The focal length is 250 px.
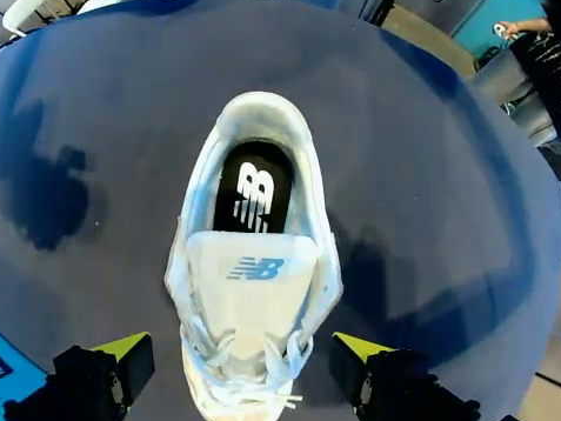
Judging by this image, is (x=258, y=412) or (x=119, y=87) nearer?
(x=258, y=412)

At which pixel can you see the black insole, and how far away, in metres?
(255, 196), 0.196 metres

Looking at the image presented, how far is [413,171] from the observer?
0.263 metres

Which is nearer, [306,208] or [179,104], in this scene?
[306,208]

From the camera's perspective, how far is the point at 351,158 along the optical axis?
0.838ft

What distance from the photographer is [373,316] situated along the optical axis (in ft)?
0.768

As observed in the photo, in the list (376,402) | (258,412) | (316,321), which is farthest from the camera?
(258,412)

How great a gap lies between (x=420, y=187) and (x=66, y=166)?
429 mm

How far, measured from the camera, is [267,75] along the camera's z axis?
26.1cm

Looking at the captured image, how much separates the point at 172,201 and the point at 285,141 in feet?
0.447

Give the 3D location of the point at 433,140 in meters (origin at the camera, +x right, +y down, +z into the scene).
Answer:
(0.203, -0.097, 0.274)

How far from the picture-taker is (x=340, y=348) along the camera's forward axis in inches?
3.65

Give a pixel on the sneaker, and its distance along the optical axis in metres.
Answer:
(251, 309), 0.129 metres

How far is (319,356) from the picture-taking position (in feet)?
0.730

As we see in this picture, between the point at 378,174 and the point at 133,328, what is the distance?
0.310 m

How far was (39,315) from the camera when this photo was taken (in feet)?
0.614

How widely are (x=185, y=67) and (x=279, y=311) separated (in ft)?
0.943

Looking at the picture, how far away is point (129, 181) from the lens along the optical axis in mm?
228

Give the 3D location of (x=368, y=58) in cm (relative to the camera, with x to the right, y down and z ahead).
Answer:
(12.8, -21.2, 28.3)
